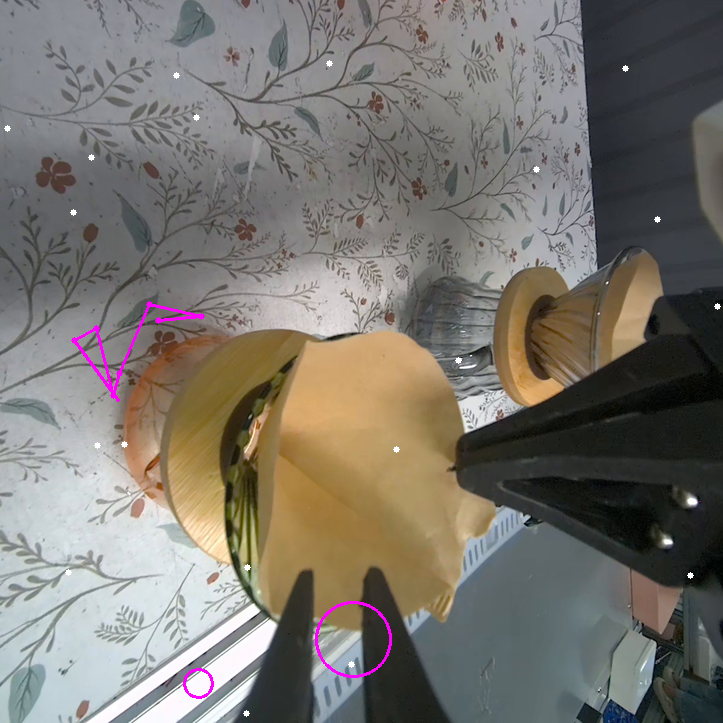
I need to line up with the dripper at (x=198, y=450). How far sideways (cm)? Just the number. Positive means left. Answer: 5.3
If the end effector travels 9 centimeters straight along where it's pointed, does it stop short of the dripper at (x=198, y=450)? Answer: Nope
